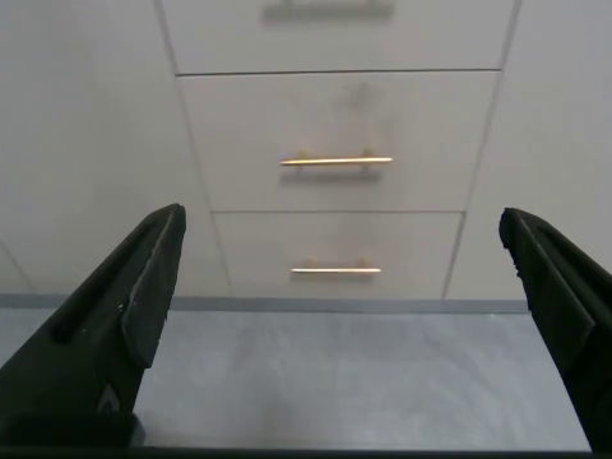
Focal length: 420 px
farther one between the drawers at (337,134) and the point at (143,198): point at (143,198)
